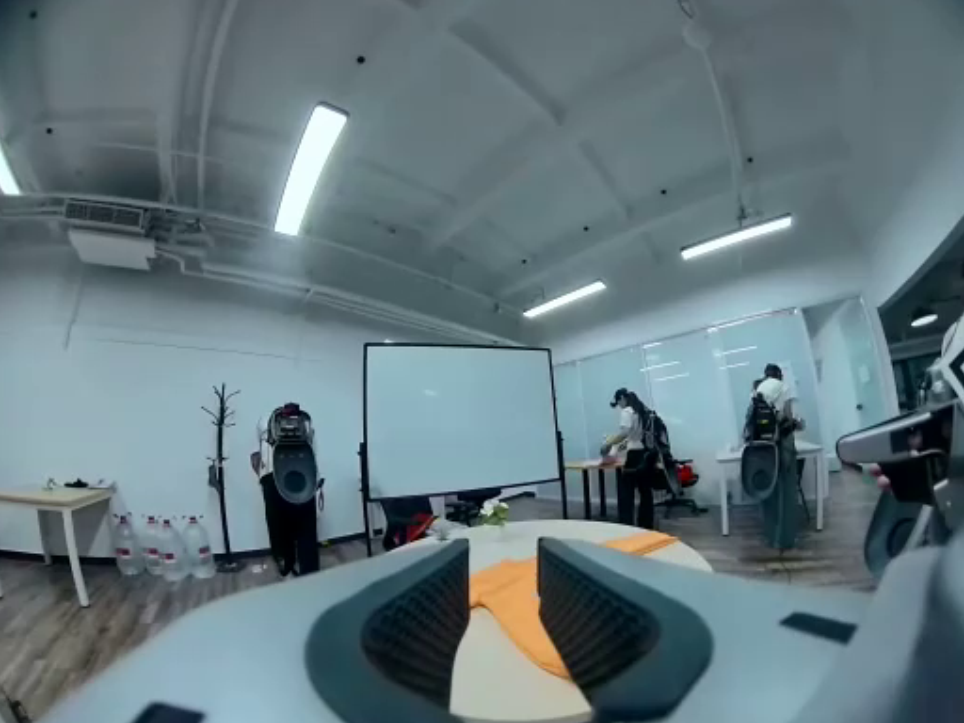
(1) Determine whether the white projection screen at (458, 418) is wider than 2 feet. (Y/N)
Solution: Y
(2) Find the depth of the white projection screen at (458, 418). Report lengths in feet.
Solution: The depth is 5.4 feet.
